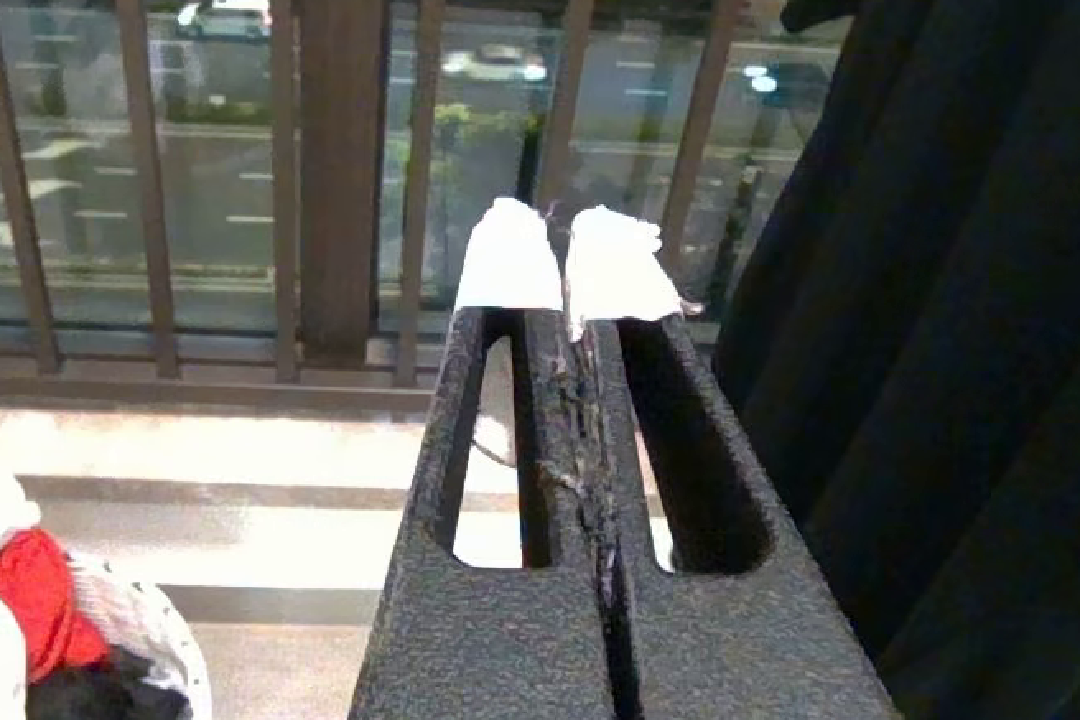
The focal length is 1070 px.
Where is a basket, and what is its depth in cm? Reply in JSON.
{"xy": [129, 610], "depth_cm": 83.9}
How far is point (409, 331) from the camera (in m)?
1.13
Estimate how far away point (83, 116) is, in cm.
100.5
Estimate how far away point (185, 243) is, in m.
1.10
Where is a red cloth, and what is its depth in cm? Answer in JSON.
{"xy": [27, 577], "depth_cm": 85.0}
